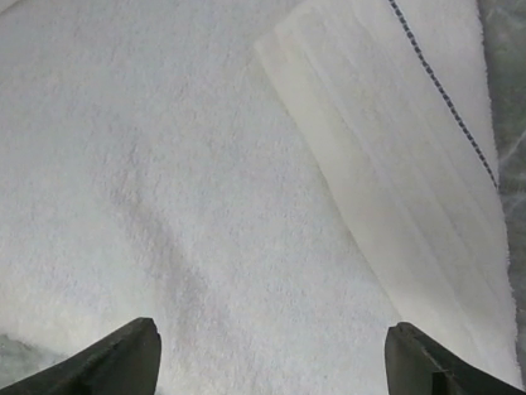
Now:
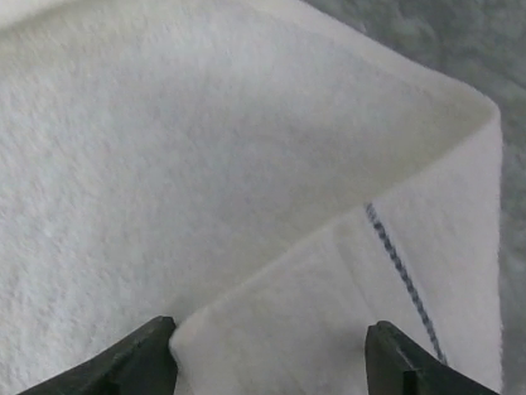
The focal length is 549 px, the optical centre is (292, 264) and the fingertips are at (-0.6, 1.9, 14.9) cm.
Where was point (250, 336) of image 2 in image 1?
[306, 36]
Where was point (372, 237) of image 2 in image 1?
out of view
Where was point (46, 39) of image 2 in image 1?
out of view
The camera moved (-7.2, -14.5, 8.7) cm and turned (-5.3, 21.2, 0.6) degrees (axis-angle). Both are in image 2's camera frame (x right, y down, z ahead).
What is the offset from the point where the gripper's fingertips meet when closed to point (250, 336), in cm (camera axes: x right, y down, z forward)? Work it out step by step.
In image 1: (306, 36)
Lens distortion: small
With the camera's turn undone = (306, 36) rotated by (5.3, -21.2, -0.6) degrees = (87, -43)
Shift in y = -43 - 336 = -379 px
Pixels from centre = -43 - 264 = -307 px
Depth = (focal length * move down - pixels from centre * move ahead) / shift = (549 * (-14.5) - (-307) * 8.7) / (-379) = (-7960.5 - (-2670.9)) / (-379) = -5289.6 / (-379) = 14.0 cm
Right of the camera = (x - centre x) * depth / focal length = (250 - 292) * 14.0 / 549 = -1.1 cm
Down from the camera = (y - centre y) * depth / focal length = (336 - 264) * 14.0 / 549 = 1.8 cm
From the fingertips = (right, down, depth) - fingertips = (-1.1, 1.8, 14.0) - (-0.6, 1.9, 14.9) = (-0.5, -0.1, -0.9) cm
Between the fingers? yes
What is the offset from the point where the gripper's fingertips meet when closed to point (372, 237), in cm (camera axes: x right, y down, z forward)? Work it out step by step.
In image 1: out of view, so can't triangulate
Depth by eye ≈ 15.3 cm
Right of the camera = (x - centre x) * depth / focal length = (372 - 292) * 15.3 / 549 = 2.2 cm
Down from the camera = (y - centre y) * depth / focal length = (237 - 264) * 15.3 / 549 = -0.8 cm
From the fingertips = (right, down, depth) - fingertips = (2.2, -0.8, 15.3) - (-0.6, 1.9, 14.9) = (2.8, -2.7, 0.4) cm
Between the fingers? no
